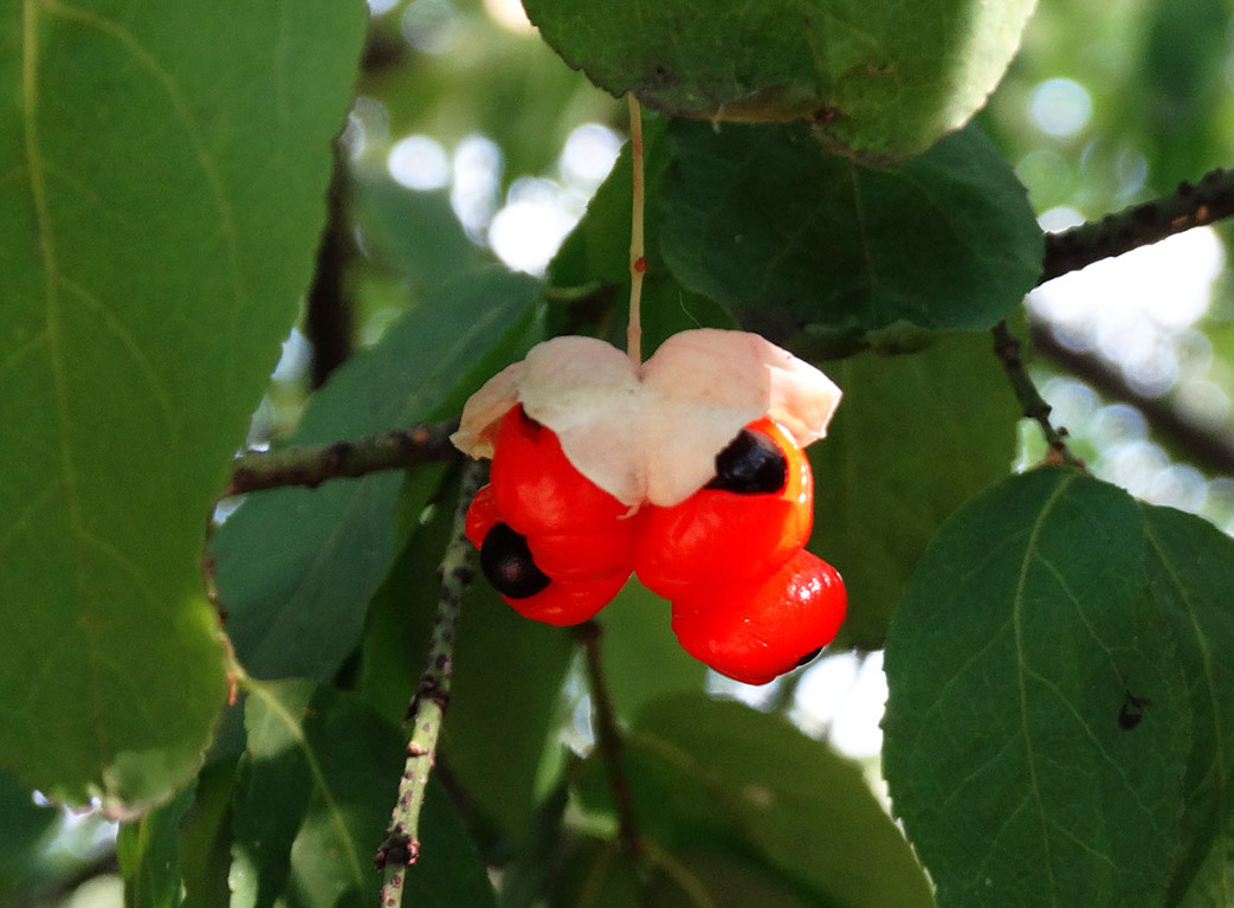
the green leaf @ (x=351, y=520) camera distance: 0.094 m
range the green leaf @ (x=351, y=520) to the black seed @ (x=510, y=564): 0.026 m
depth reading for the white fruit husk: 0.068 m
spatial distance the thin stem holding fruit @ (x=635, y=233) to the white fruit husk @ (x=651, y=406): 0.010 m
